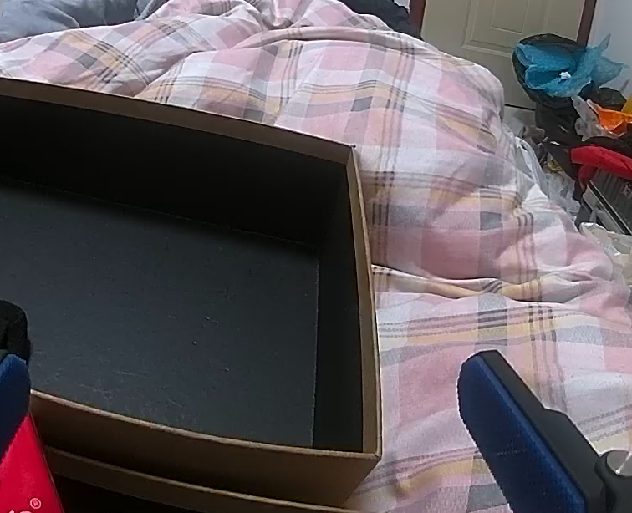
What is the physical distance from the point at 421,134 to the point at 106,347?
23.0cm

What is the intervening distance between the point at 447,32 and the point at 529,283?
2.062 m

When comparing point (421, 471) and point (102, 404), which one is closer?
point (421, 471)

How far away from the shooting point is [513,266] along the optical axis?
0.972ft

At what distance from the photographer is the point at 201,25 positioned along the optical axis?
0.470 metres

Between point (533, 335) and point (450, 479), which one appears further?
point (533, 335)

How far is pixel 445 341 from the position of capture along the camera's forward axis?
0.235m

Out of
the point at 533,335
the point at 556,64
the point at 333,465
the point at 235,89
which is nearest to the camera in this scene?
the point at 333,465

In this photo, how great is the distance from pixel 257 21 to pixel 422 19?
5.572ft

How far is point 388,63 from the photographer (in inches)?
14.95

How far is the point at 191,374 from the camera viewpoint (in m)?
0.262

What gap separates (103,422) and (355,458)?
0.082 m

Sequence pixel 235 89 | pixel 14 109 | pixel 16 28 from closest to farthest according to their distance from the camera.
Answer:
pixel 14 109, pixel 235 89, pixel 16 28

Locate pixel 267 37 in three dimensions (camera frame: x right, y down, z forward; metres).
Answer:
(-0.041, -0.200, 0.441)

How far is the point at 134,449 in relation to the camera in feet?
0.513

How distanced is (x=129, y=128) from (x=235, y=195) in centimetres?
8.2

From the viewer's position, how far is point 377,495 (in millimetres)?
182

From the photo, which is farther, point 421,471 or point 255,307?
point 255,307

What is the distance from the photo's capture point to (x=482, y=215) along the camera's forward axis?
0.306 meters

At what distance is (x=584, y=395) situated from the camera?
177 millimetres

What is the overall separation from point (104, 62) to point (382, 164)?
0.257 meters

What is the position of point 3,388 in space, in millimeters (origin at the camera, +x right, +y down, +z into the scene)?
(-62, 28, 88)

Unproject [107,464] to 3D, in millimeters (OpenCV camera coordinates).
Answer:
(-71, 76, 162)
